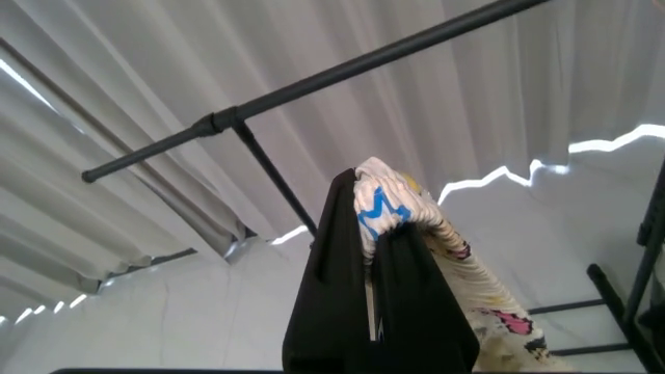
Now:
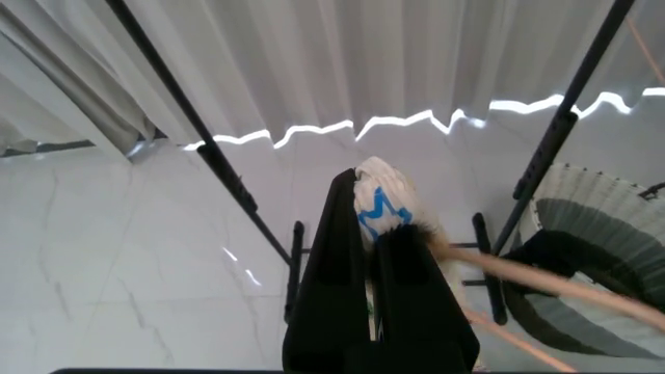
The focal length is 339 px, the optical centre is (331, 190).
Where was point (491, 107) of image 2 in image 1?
[571, 151]
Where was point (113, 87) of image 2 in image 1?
[212, 199]
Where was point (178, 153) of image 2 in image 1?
[267, 248]
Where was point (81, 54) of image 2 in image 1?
[188, 177]
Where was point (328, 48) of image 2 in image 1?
[395, 130]
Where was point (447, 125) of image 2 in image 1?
[527, 178]
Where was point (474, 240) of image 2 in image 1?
[598, 296]
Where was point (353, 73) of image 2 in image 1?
[421, 147]
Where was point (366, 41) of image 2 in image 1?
[429, 117]
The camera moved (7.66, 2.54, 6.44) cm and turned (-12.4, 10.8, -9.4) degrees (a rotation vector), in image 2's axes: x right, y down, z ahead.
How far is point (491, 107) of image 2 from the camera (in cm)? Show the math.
Same point in image 1: (571, 151)
Lens distortion: small
Without the rotation = (571, 151) rotated by (12.4, -10.8, 9.4) degrees = (500, 115)
Disparity in x = 500 - 491 = 9 px, too small to triangulate
Depth by eye ~ 151.2 cm
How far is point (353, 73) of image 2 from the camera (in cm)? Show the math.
Same point in image 1: (421, 147)
Lens distortion: small
Without the rotation = (421, 147) rotated by (12.4, -10.8, 9.4) degrees = (370, 83)
Disparity in x = 370 - 353 = 17 px
Pixels from centre = 370 - 331 = 39 px
Depth = (focal length * move right - pixels from centre * move ahead) / disparity = (339 * 7.66 - 39 * 6.44) / 17 = (2596.74 - 251.16) / 17 = 2345.58 / 17 = 138.0 cm
